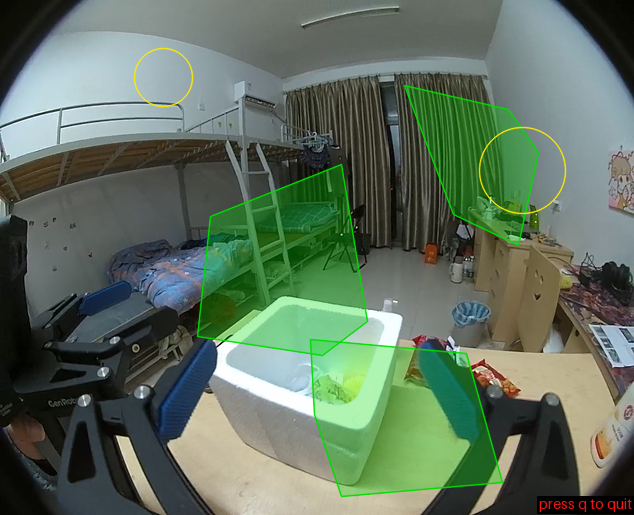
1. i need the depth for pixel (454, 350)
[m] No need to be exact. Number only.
0.4
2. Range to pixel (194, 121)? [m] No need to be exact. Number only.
2.1
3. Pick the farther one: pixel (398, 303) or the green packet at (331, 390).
pixel (398, 303)
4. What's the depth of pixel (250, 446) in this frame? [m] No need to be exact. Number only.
0.3
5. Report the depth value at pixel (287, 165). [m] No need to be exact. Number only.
3.8
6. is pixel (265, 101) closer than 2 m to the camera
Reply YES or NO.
NO
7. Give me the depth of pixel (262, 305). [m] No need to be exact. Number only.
2.1
